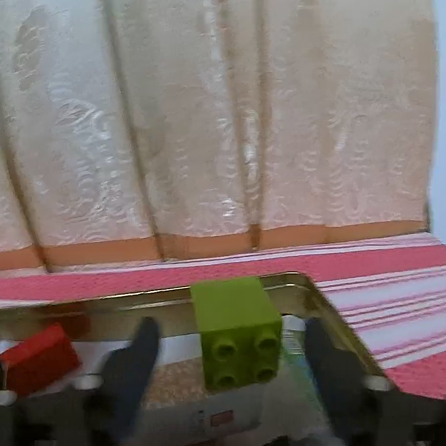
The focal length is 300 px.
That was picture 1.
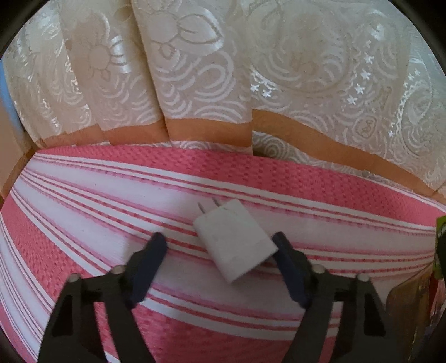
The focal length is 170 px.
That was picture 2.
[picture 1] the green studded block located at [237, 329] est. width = 27 millimeters
